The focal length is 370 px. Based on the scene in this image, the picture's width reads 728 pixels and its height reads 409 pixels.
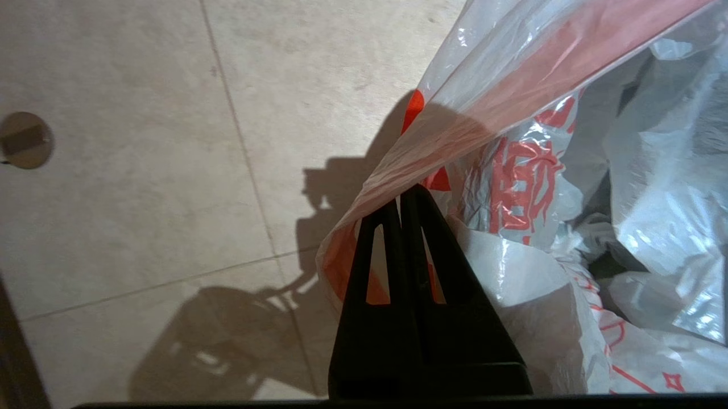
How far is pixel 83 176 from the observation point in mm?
388

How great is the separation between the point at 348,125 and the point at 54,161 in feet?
1.019

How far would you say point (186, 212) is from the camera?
0.388m

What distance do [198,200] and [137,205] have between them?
65 millimetres

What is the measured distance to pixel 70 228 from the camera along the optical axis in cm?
39.0

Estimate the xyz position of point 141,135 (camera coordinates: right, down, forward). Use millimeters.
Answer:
(-228, -78, 385)

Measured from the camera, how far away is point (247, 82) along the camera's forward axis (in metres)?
0.379

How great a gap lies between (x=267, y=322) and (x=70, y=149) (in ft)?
0.902

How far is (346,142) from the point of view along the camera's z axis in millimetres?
380

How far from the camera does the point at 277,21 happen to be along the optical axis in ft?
1.230

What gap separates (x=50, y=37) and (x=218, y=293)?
0.315m

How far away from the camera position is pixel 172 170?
0.386 meters

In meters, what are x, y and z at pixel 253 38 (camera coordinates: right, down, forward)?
(-0.110, -0.176, 0.377)

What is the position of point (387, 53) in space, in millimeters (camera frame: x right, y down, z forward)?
(27, -159, 374)

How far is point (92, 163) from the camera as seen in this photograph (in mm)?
387

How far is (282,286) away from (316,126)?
0.169m

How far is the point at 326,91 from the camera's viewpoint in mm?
378

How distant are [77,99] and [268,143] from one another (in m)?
0.205
